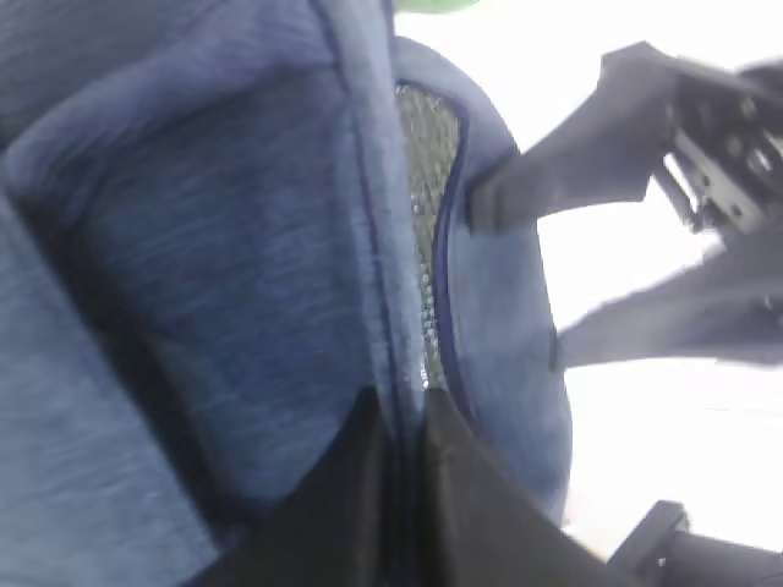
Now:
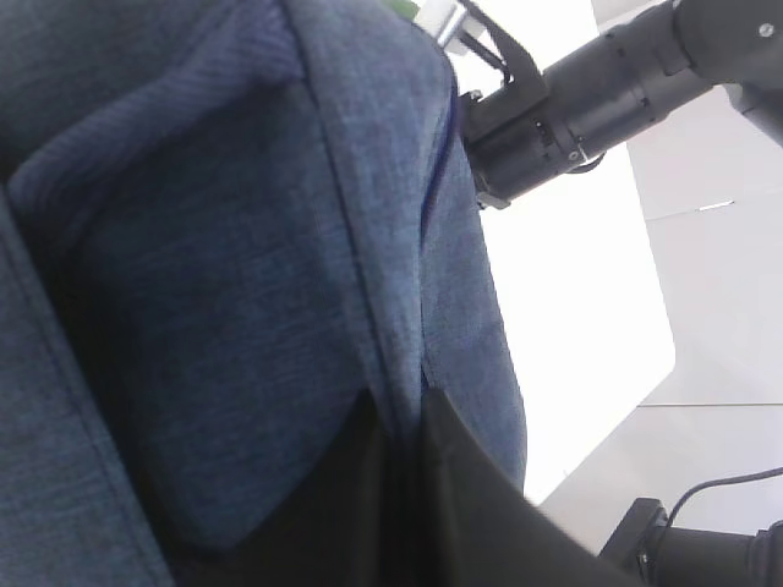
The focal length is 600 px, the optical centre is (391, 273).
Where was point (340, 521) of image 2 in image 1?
on the gripper
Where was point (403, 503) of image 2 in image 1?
on the gripper
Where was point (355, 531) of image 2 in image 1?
on the gripper
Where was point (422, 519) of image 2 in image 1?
on the gripper
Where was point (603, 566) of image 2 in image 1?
on the gripper
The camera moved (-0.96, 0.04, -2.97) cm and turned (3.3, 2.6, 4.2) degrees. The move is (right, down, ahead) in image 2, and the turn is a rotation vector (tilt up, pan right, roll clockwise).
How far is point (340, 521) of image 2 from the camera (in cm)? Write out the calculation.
In image 1: it moves with the camera, so can't triangulate
Estimated depth ≈ 7.3 cm
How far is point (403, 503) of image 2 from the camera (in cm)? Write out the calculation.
In image 1: it moves with the camera, so can't triangulate
Estimated depth ≈ 9.4 cm
